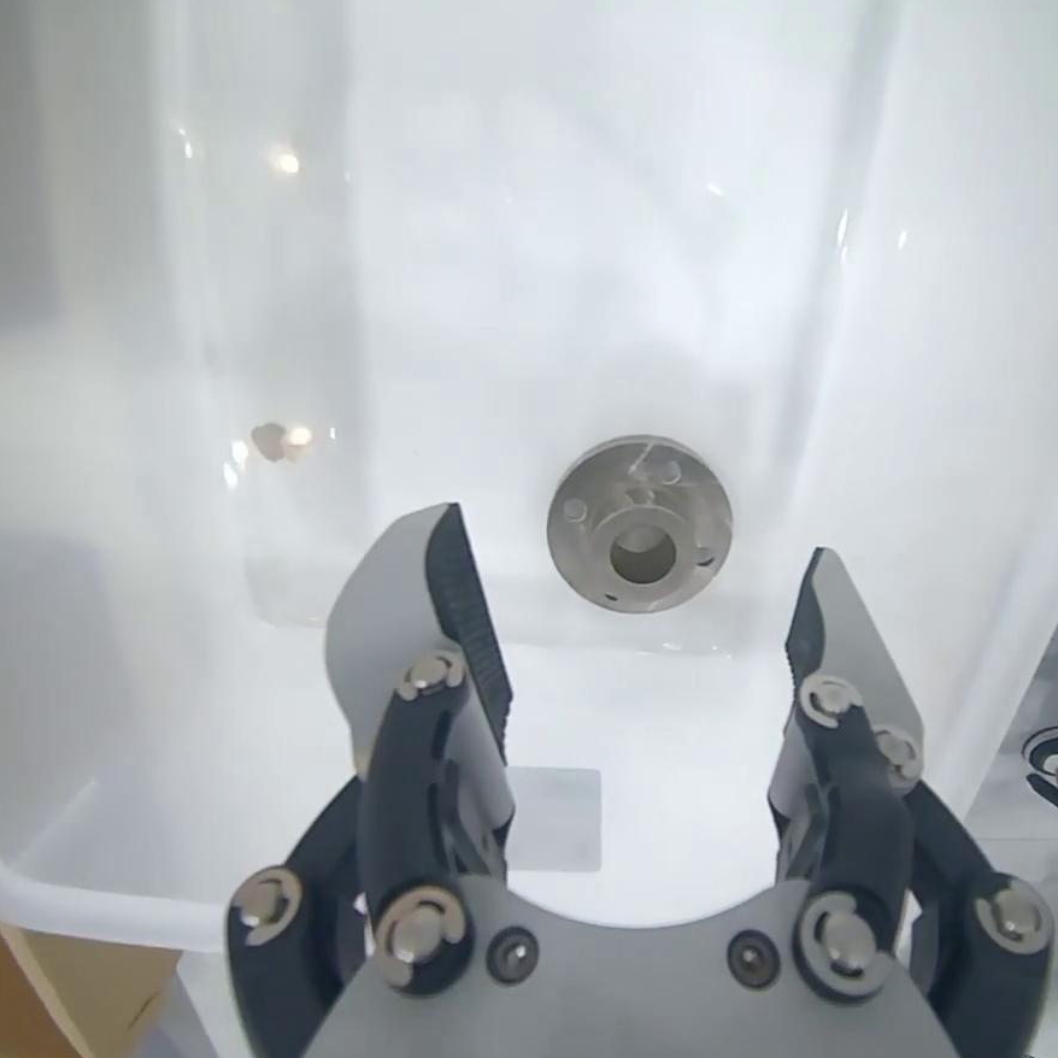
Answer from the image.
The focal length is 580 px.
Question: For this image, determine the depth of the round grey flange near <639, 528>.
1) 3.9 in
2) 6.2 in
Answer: 2

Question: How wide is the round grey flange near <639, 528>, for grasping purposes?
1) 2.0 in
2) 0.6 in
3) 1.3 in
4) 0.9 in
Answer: 1

